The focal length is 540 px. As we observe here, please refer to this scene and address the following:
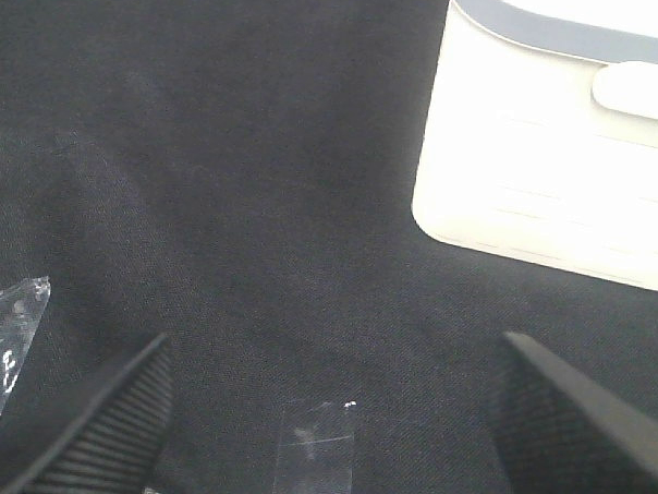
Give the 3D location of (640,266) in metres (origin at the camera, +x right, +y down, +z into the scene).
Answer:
(0.209, 0.013, 0.370)

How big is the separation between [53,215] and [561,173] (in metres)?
0.34

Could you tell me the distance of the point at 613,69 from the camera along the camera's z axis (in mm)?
248

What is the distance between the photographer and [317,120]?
1.522 ft

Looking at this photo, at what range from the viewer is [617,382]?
35.5cm

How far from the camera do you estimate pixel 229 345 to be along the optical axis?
0.35 meters

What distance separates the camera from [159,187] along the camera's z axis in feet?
1.35

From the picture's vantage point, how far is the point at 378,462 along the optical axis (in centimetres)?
32.0

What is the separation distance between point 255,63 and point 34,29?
0.20 metres

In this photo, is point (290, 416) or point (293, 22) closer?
point (290, 416)

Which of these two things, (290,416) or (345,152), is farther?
(345,152)

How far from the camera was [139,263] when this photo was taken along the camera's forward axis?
1.233ft

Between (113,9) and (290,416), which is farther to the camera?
(113,9)

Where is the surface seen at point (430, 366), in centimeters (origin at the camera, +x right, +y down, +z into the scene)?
(6.5, 7.7, 35.2)

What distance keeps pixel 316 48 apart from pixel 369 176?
0.527 feet

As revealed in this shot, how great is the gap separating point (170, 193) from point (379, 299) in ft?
0.58

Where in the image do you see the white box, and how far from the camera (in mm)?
(549,152), 302 mm

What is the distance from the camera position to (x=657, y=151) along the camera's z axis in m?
0.28
